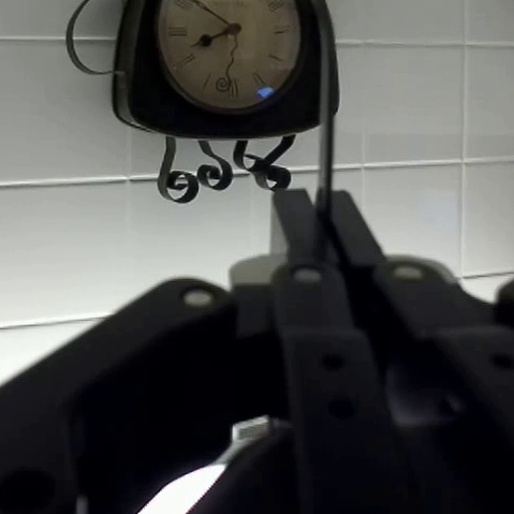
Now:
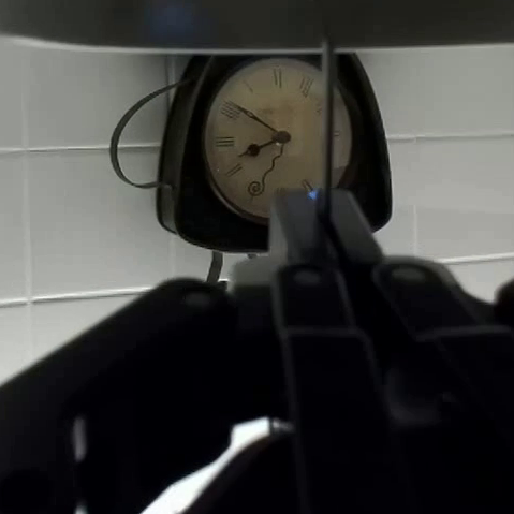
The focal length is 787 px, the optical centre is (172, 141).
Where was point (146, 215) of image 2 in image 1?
[102, 102]
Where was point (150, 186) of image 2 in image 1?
[106, 73]
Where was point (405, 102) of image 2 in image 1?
[354, 7]
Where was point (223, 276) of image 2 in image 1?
[177, 166]
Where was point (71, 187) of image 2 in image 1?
[29, 76]
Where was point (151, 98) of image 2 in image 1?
out of view
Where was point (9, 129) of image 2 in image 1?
out of view
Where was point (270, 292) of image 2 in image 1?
on the gripper
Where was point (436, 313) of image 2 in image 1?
on the gripper
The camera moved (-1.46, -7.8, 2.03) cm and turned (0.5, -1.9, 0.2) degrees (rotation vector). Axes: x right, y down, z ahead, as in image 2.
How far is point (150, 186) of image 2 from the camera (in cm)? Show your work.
Same point in image 1: (106, 73)
Lens distortion: small
Corrected for the turn = (106, 73) rotated by (-0.5, 1.9, -0.2) degrees = (132, 80)
Parallax in y = 80 - 186 = -106 px
Pixels from centre = 80 - 141 = -61 px
Depth = (focal length × move down - pixels from centre × move ahead) / parallax = (787 × (-7.8) - (-61) × 2.03) / (-106) = (-6138.6 - (-123.83)) / (-106) = -6014.77 / (-106) = 56.7 cm
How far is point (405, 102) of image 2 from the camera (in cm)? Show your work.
Same point in image 1: (354, 7)
Lens distortion: small
Corrected for the turn = (354, 7) rotated by (-0.5, 1.9, -0.2) degrees = (381, 12)
Parallax in y = 12 - 102 = -90 px
Pixels from centre = 12 - 141 = -129 px
Depth = (focal length × move down - pixels from centre × move ahead) / parallax = (787 × (-7.8) - (-129) × 2.03) / (-90) = (-6138.6 - (-261.87)) / (-90) = -5876.73 / (-90) = 65.3 cm
